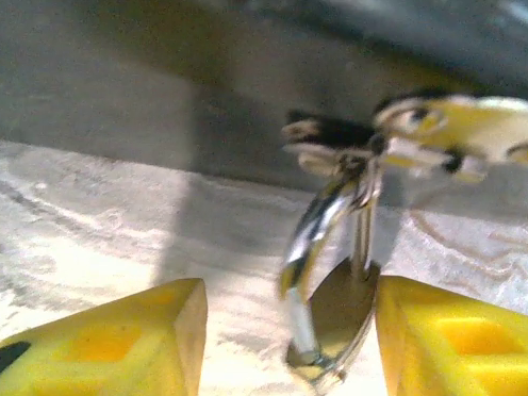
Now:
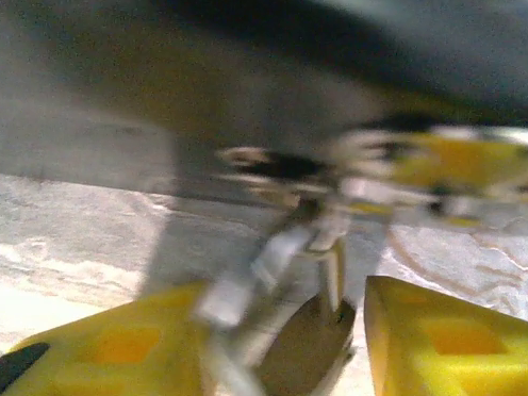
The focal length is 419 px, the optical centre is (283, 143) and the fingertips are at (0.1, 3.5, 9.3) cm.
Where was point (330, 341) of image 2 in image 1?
[364, 293]
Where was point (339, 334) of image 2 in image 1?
[368, 290]
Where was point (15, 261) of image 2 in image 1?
[96, 228]
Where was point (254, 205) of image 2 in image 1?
[289, 186]
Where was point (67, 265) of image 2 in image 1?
[138, 232]
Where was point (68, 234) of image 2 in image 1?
[137, 206]
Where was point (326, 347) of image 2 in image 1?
[360, 298]
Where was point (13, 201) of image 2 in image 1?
[91, 179]
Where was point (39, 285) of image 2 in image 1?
[117, 249]
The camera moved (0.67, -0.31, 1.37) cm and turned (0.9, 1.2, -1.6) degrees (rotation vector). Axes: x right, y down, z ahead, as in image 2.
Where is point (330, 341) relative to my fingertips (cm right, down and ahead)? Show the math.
In image 1: (364, 293)
Lens distortion: small
Without the rotation = (364, 293) rotated by (-0.9, -1.2, 1.6) degrees = (351, 302)
Disparity in y = 302 − 341 = -39 px
Pixels from centre = 302 − 143 = 159 px
Depth = (focal length × move down − pixels from centre × move ahead) ÷ disparity = (419 × (-0.31) − 159 × 1.37) ÷ (-39) = (-129.89 − 217.83) ÷ (-39) = -347.72 ÷ (-39) = 8.9 cm
Right of the camera = (x − centre x) × depth ÷ focal length = (330 − 283) × 8.9 ÷ 419 = 1.0 cm
Down from the camera = (y − centre y) × depth ÷ focal length = (341 − 143) × 8.9 ÷ 419 = 4.2 cm
From the fingertips = (right, down, depth) − fingertips = (1.0, 4.2, 8.9) − (0.1, 3.5, 9.3) = (0.9, 0.7, -0.4) cm
Between the fingers? yes
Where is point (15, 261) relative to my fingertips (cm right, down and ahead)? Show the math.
In image 1: (96, 228)
Lens distortion: small
Without the rotation = (96, 228) rotated by (-0.9, -1.2, 1.6) degrees = (82, 230)
Disparity in x = 82 − 15 = 67 px
Pixels from centre = 82 − 283 = -201 px
Depth = (focal length × move right − pixels from centre × move ahead) ÷ disparity = (419 × 0.67 − (-201) × 1.37) ÷ 67 = (280.73 − (-275.37)) ÷ 67 = 556.1 ÷ 67 = 8.3 cm
Right of the camera = (x − centre x) × depth ÷ focal length = (15 − 283) × 8.3 ÷ 419 = -5.3 cm
Down from the camera = (y − centre y) × depth ÷ focal length = (261 − 143) × 8.3 ÷ 419 = 2.3 cm
From the fingertips = (right, down, depth) − fingertips = (-5.3, 2.3, 8.3) − (0.1, 3.5, 9.3) = (-5.4, -1.2, -1.0) cm
Between the fingers? no
